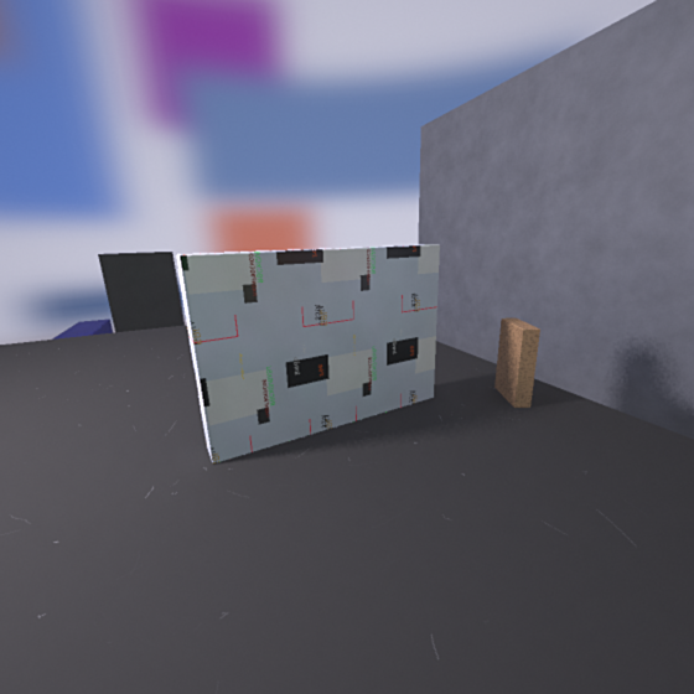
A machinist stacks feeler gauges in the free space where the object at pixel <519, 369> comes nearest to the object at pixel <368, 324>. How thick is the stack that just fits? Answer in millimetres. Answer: 81 mm
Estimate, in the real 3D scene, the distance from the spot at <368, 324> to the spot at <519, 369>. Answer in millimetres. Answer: 170 mm
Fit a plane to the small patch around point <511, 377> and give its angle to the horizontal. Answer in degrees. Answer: 90°
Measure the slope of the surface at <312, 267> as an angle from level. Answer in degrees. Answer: 90°
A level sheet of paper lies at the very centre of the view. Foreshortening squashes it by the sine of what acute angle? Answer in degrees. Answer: 16°
